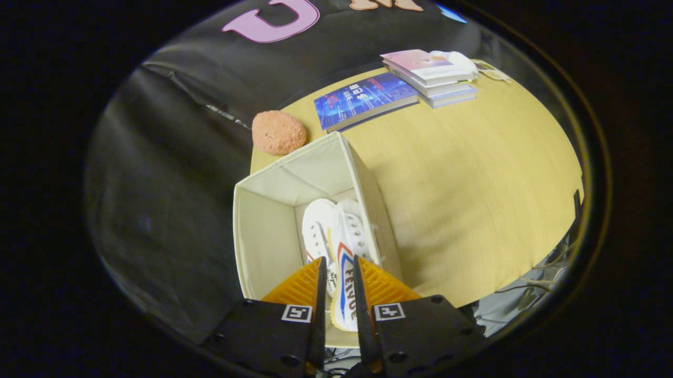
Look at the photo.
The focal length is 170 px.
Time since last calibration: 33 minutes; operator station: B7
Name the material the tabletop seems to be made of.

Wood or wood laminate

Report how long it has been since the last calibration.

33 minutes

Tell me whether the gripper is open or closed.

Partly open

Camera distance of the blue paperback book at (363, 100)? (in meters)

0.387 m

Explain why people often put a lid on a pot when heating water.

A lid traps heat and steam, so the water boils faster and uses less energy.

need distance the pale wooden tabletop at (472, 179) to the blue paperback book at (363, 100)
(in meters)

0.345 m

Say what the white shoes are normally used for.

They are worn on the feet to protect them while walking or exercising.

